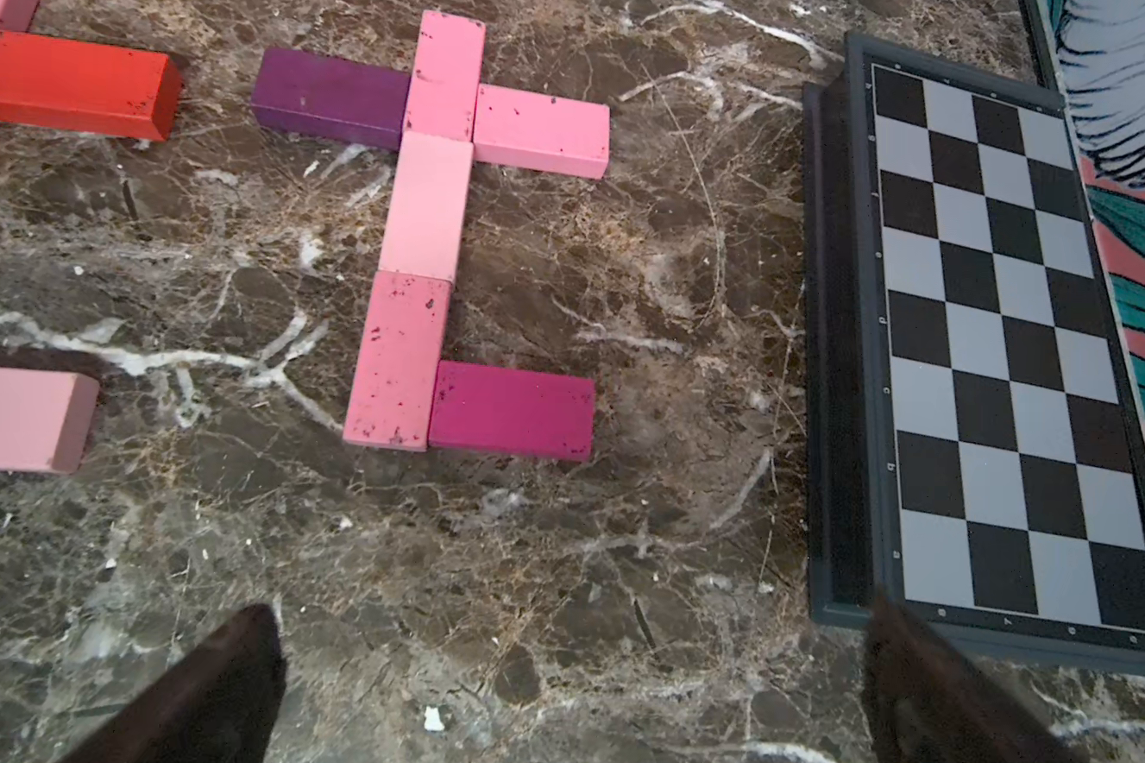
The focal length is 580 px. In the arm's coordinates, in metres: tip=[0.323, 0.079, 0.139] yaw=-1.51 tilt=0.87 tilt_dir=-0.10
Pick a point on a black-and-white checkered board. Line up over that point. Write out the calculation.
Black-and-white checkered board: pixel (1021, 539)
Where the gripper would land: (503, 588)
Error right in the image: about 0.193 m
Error up in the image: about 0.018 m
Image right, in the arm's axes = (cos(yaw), sin(yaw)) = (cos(-1.51), sin(-1.51)) = (0.061, -0.998)
Image up, in the arm's axes = (-sin(yaw), cos(yaw)) = (0.998, 0.061)
Move = error right * image right + error up * image up = 0.193 * (0.061, -0.998) + 0.018 * (0.998, 0.061) = (0.030, -0.192) m
Target = tip + move = (0.323, 0.079) + (0.030, -0.192) = (0.353, -0.113) m
Length of the move = sqrt(0.030^2 + (-0.192)^2) = 0.194 m
Already lined up (within 0.02 m)? 0.194 >= 0.02, so no
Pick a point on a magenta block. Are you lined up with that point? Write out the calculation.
Magenta block: pixel (498, 409)
Where the gripper would land: (503, 588)
Error right in the image: about -0.007 m
Error up in the image: about 0.058 m
Image right, in the arm's axes = (cos(yaw), sin(yaw)) = (cos(-1.51), sin(-1.51)) = (0.061, -0.998)
Image up, in the arm's axes = (-sin(yaw), cos(yaw)) = (0.998, 0.061)
Move = error right * image right + error up * image up = -0.007 * (0.061, -0.998) + 0.058 * (0.998, 0.061) = (0.057, 0.011) m
Target = tip + move = (0.323, 0.079) + (0.057, 0.011) = (0.380, 0.090) m
Length of the move = sqrt(0.057^2 + 0.011^2) = 0.058 m
Lined up (within 0.02 m)? 0.058 >= 0.02, so no
